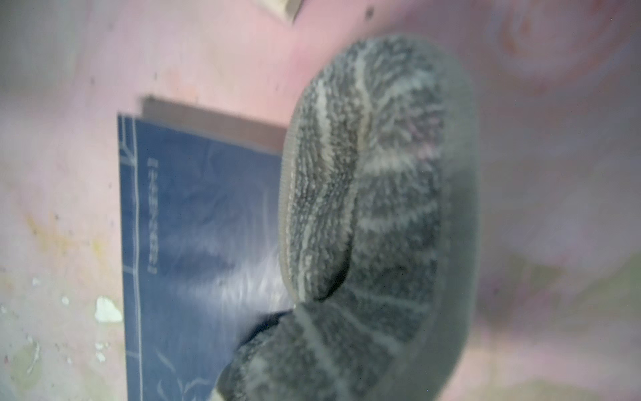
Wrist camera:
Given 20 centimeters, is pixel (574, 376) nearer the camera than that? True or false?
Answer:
true
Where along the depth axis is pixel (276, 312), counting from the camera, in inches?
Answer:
4.2 inches
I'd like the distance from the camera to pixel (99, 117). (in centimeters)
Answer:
10.8 centimeters
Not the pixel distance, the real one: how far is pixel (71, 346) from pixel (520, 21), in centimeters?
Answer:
28.4 centimeters
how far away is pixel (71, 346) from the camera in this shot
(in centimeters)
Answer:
15.2 centimeters
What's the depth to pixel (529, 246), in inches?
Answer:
3.4 inches
